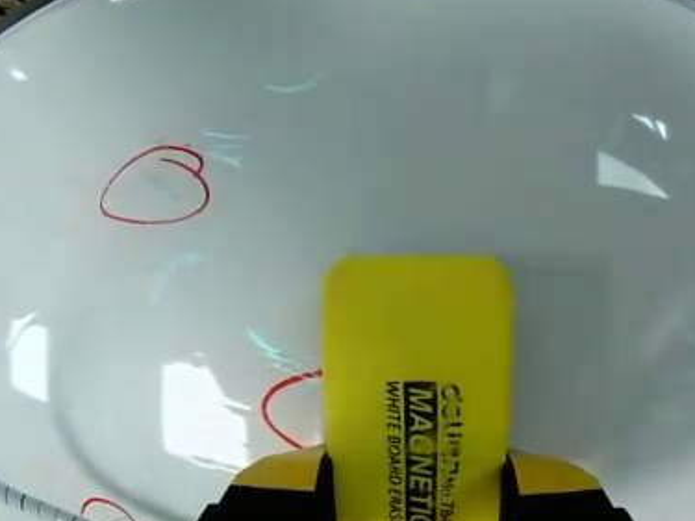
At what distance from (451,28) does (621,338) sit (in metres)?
0.136

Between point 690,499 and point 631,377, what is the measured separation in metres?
0.072

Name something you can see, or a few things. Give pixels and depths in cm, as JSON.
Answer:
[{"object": "eraser", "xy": [417, 423], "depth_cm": 8.5}]

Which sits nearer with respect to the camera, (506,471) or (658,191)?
(506,471)

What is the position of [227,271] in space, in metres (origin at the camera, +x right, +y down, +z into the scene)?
(-0.042, 0.003, 0.133)

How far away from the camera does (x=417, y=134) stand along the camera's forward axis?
0.130 m

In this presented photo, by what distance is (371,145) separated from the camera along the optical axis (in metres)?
0.131

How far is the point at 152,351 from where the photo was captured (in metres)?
0.133

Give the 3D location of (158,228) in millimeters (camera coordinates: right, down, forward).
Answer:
(-75, -13, 140)

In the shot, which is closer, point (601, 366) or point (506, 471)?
point (506, 471)

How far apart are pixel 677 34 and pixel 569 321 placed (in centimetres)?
16.6

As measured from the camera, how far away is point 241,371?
12.7 centimetres

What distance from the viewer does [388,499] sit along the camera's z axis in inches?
3.29

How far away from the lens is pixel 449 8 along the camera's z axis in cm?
13.7

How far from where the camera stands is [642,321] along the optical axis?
0.107m

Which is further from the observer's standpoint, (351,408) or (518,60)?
(518,60)

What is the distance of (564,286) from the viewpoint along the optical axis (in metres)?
0.114

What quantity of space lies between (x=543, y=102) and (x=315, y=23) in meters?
0.099
